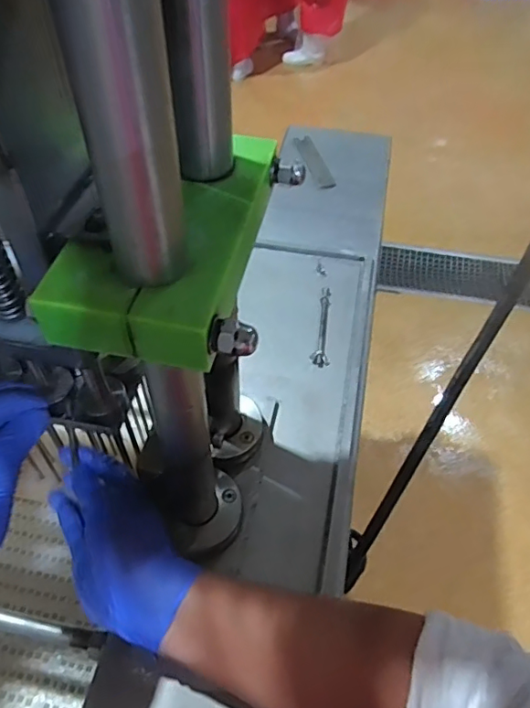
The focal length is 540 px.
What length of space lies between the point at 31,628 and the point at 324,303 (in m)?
0.464

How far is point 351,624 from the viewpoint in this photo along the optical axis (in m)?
0.353

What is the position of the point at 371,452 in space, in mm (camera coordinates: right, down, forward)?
(339, 313, 1725)

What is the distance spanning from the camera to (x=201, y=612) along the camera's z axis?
0.365 metres

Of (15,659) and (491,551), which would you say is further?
(491,551)

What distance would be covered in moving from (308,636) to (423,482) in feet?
4.152

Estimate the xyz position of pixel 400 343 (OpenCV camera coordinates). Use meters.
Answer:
(0.583, -0.045, 2.323)

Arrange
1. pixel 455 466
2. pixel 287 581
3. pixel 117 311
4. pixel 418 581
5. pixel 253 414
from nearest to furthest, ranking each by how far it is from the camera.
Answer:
pixel 117 311 → pixel 287 581 → pixel 253 414 → pixel 418 581 → pixel 455 466

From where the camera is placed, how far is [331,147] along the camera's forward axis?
36.39 inches

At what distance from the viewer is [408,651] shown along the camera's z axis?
0.333m

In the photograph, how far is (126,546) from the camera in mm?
397

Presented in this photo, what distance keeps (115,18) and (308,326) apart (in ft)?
1.645

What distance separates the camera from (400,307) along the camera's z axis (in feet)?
7.419

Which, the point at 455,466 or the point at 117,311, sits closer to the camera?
the point at 117,311

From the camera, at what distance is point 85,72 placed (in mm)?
187

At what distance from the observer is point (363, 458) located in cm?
171.9

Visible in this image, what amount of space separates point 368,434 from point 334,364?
1.165 metres

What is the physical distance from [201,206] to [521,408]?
170.5 centimetres

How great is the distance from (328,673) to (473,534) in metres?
1.300

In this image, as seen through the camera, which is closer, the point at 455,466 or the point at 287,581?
the point at 287,581

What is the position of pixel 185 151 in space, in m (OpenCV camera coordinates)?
(-0.044, -0.113, 0.301)

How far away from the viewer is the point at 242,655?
0.352 metres

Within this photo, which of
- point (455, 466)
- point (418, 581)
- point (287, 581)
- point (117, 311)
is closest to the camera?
point (117, 311)
